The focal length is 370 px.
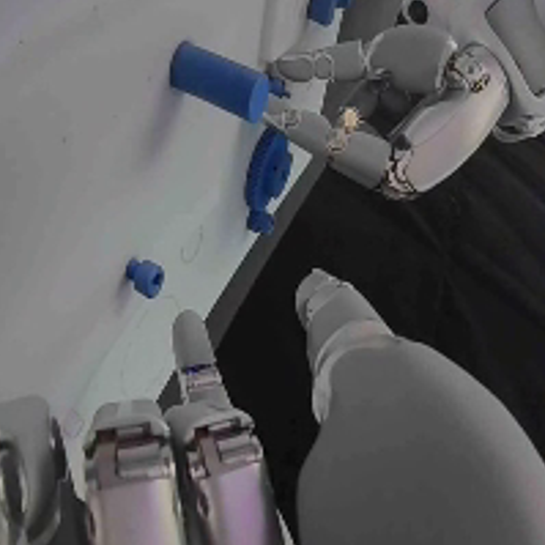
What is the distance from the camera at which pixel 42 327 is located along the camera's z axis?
4.75 inches

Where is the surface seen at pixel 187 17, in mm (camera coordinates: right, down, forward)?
(-36, -86, 143)

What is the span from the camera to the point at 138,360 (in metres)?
0.218

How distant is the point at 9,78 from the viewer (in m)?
0.082

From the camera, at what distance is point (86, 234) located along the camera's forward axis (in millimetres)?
131

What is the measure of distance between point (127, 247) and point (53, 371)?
5.4 centimetres

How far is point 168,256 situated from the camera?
0.210 m

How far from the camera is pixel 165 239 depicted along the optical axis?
0.199 metres

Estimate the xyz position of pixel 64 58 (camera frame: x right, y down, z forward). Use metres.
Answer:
(-0.061, -0.053, 0.096)

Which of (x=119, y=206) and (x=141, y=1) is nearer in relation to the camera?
(x=141, y=1)

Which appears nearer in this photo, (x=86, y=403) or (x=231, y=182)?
(x=86, y=403)

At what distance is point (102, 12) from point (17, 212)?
2.17 inches

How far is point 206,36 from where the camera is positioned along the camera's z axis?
16.0 centimetres

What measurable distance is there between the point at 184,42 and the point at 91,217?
0.067 metres

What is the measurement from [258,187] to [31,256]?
0.709 ft

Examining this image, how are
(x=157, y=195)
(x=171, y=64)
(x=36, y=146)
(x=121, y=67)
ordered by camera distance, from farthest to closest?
(x=157, y=195)
(x=171, y=64)
(x=121, y=67)
(x=36, y=146)

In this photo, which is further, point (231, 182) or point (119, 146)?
point (231, 182)

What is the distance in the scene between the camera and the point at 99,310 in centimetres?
15.8

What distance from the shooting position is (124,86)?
0.125 m

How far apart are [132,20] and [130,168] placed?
0.047m

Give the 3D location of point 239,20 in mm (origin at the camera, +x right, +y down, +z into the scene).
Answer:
(-18, -105, 181)

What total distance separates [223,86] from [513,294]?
885mm

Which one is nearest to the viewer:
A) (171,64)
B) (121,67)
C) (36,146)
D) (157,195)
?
(36,146)
